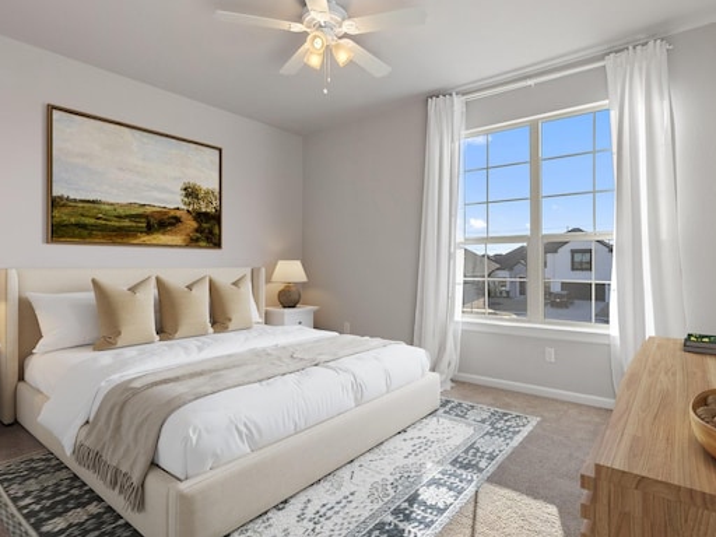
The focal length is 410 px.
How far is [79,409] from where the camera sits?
213 centimetres

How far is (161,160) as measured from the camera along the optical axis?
3920 mm

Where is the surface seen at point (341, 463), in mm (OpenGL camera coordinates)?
(-77, -1044, -2159)

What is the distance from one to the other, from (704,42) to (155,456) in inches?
158

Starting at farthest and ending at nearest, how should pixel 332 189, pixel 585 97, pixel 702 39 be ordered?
pixel 332 189, pixel 585 97, pixel 702 39

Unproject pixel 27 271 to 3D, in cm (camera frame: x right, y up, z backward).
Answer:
(-235, -3, -312)

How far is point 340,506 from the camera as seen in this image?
1.86m

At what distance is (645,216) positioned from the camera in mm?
2734

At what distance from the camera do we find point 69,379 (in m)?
2.35

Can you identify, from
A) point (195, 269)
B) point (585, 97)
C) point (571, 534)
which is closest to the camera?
point (571, 534)

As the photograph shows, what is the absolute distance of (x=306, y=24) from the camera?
255 centimetres

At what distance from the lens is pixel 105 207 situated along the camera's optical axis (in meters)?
3.61

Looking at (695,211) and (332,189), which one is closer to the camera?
(695,211)

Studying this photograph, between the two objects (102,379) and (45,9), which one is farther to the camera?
(45,9)

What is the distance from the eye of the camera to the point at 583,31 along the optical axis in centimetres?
274

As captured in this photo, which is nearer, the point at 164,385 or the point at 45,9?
the point at 164,385

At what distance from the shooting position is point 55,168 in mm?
3360

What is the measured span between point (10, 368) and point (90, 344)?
0.50m

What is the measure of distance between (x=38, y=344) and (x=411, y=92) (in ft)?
11.7

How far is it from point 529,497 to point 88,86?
4275 millimetres

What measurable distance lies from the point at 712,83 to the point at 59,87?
4.75m

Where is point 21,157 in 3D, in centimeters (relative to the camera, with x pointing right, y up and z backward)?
(-246, 82, -323)

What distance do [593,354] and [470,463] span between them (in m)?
1.54
